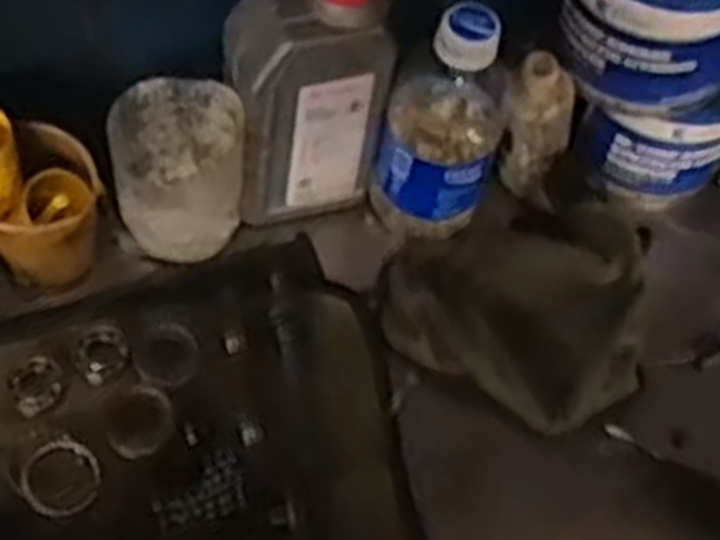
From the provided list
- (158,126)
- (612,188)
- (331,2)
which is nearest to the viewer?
(331,2)

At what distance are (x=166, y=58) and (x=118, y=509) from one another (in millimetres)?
239

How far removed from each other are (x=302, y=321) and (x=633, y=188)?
220 millimetres

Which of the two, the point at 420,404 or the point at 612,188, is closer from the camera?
the point at 420,404

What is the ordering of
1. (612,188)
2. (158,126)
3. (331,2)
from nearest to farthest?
(331,2) → (158,126) → (612,188)

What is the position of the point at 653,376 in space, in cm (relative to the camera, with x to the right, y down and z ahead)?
(16.0, 5.8, 70.1)

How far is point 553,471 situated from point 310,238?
7.55 inches

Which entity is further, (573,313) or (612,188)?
(612,188)

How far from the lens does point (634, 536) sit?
2.118 feet

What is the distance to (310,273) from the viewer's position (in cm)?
71.9

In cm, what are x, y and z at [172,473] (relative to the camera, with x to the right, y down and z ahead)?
(-9.4, 10.2, 63.4)

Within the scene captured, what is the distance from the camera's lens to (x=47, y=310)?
674mm

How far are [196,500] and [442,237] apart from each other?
0.708 ft

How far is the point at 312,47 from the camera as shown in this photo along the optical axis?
24.25 inches

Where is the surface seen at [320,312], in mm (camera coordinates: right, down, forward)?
(-22, 23, 700)

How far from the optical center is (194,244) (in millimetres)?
705

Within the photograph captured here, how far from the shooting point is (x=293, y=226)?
29.18 inches

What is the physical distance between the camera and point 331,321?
0.699m

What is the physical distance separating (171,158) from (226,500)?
0.199 meters

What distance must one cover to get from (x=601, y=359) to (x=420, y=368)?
98 mm

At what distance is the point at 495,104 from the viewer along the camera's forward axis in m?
0.688

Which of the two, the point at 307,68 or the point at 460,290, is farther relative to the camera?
the point at 460,290

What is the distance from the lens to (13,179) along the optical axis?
62.1 cm
